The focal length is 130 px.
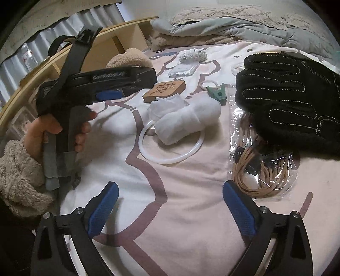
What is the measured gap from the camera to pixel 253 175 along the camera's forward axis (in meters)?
0.090

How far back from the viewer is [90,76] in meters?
0.104

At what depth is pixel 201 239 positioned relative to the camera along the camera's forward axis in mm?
71

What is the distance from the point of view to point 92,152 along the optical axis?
18.8cm

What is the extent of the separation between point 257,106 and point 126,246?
0.547 ft

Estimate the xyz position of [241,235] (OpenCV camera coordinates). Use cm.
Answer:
(4.7, 6.0, 6.3)

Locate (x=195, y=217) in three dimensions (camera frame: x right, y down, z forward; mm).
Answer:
(18, 51, 83)

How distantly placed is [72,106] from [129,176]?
0.100 metres

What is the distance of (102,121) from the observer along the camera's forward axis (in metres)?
0.250

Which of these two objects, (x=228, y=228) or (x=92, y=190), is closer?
(x=228, y=228)

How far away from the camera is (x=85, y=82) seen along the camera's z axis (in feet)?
0.338

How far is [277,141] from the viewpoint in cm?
8.7

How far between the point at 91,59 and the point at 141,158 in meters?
0.999

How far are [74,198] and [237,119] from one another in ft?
0.771

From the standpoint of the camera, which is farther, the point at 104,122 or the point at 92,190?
the point at 104,122

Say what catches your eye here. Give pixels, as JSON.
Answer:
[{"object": "white ring", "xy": [147, 157]}, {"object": "black glove", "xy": [293, 95]}, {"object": "wooden shelf", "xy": [119, 36]}]

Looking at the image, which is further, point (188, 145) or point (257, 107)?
point (188, 145)

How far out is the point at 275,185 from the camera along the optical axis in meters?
0.076
